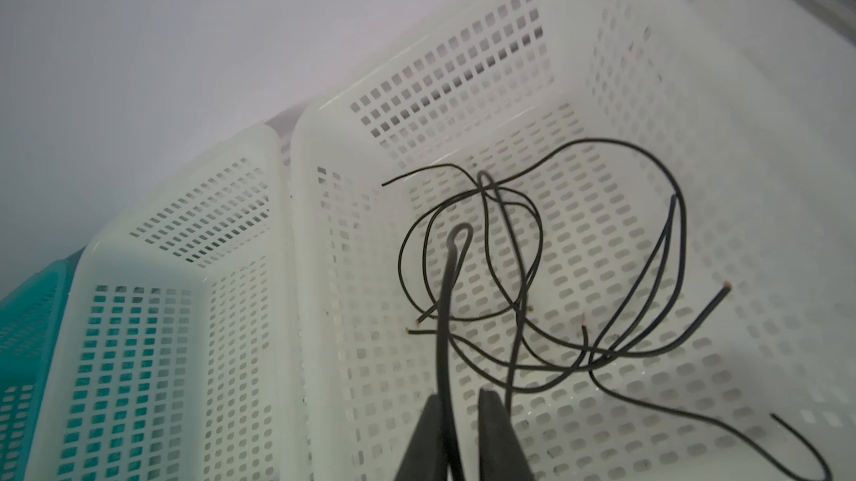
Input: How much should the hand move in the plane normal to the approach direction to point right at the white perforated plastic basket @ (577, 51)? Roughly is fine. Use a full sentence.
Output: It's 4 inches right and 3 inches up in the gripper's frame.
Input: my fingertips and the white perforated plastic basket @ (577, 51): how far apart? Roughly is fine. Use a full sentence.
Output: Right now, the white perforated plastic basket @ (577, 51) is 10 inches from the gripper tips.
